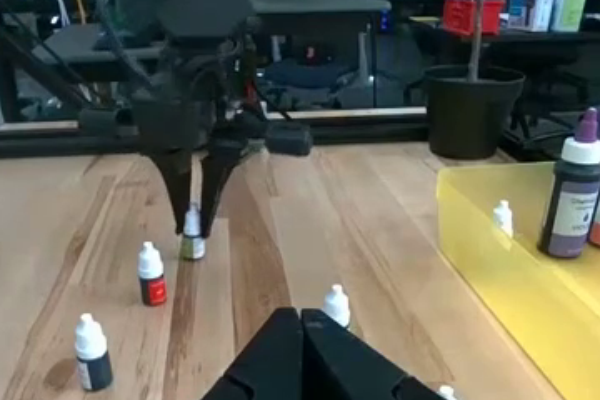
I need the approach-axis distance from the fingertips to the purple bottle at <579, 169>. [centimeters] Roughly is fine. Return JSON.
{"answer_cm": 32}
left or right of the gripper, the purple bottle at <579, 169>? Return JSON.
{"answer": "right"}
